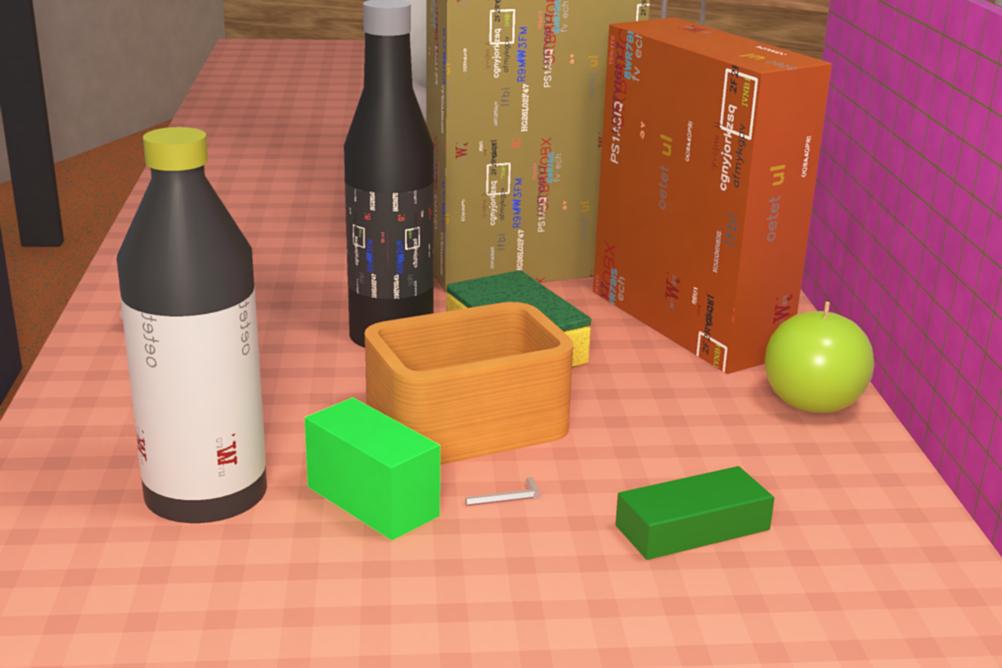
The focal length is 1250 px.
Guess how far the block at (693, 511) is from the lens. (Unit: centimeters) 65.2 centimetres.
Can you tell me whether the bottle at (192, 340) or the box at (707, 184) is closer to the camera? The bottle.
I wonder if the surface at (636, 141) is further away from the camera than the surface at (790, 511). (Y/N) Y.
Is the surface at (402, 106) nearer the camera than the surface at (979, 260), or is it the reverse? The surface at (402, 106).
